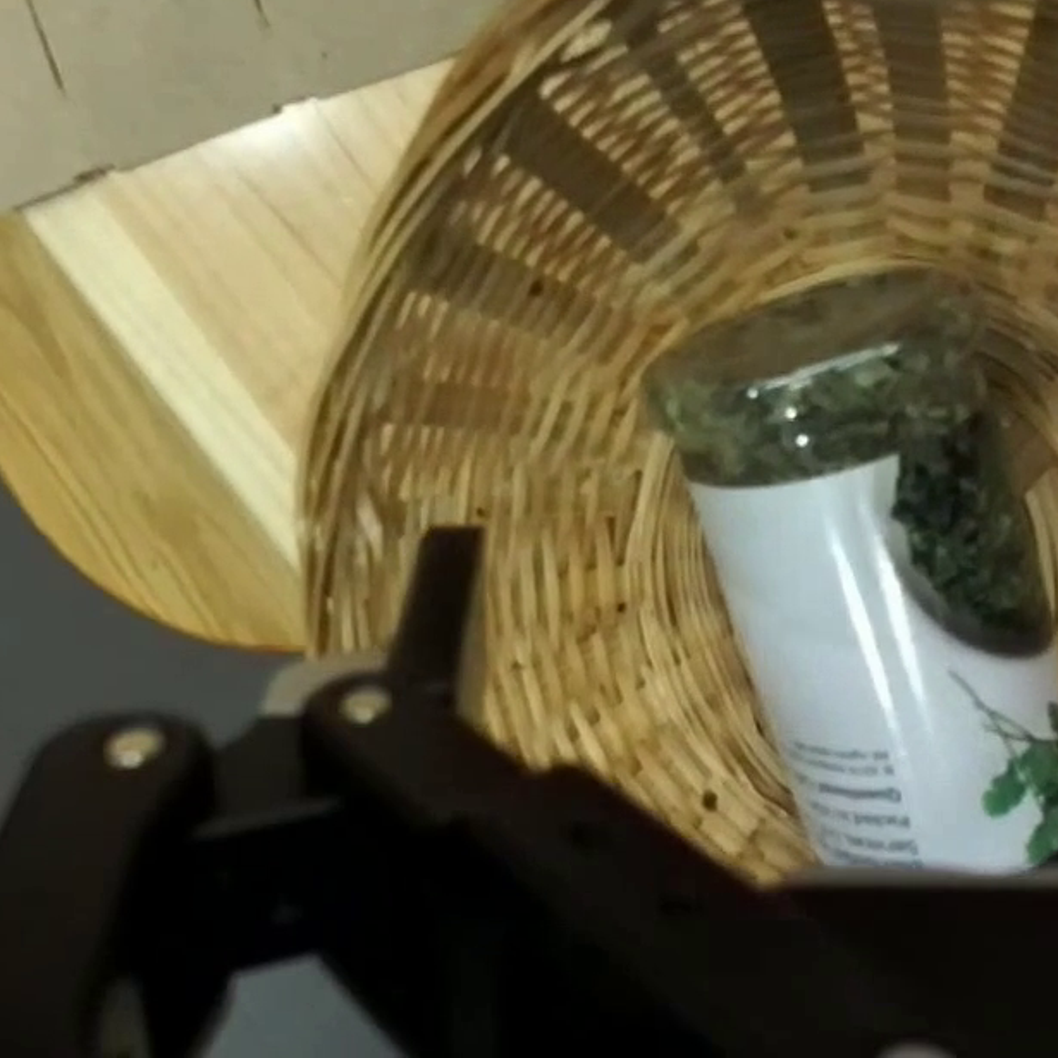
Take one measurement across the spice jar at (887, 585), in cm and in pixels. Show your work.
Real size ≈ 4.4 cm
Opposite edges: (734, 625), (1034, 548)
Size in pixels = sqrt((1034 - 734)^2 + (625 - 548)^2) = 310 px
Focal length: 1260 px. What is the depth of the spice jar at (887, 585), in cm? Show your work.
Depth = focal length * real size / size in pixels = 1260 * 4.4 / 310 = 17.9 cm
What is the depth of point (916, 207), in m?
0.197
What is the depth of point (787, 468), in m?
0.170
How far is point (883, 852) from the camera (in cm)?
18.3
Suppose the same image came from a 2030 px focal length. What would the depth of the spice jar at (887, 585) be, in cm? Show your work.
Depth = focal length * real size / size in pixels = 2030 * 4.4 / 310 = 28.8 cm
